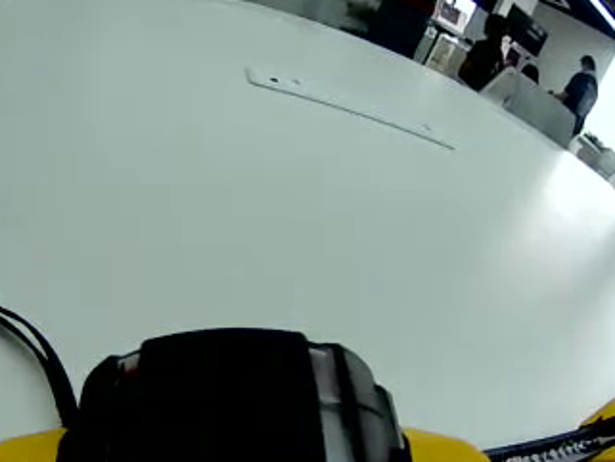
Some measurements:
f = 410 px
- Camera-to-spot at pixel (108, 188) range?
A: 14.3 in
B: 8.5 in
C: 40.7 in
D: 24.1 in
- B: 8.5 in
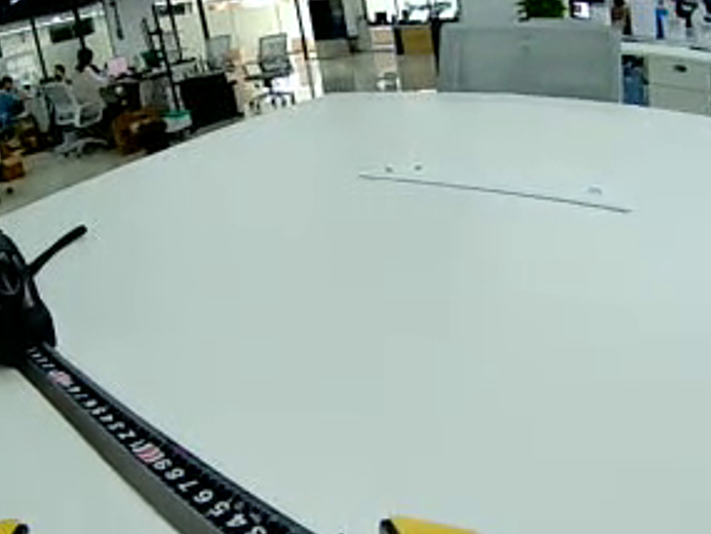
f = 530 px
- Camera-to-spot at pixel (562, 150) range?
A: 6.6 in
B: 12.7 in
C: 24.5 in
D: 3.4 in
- C: 24.5 in
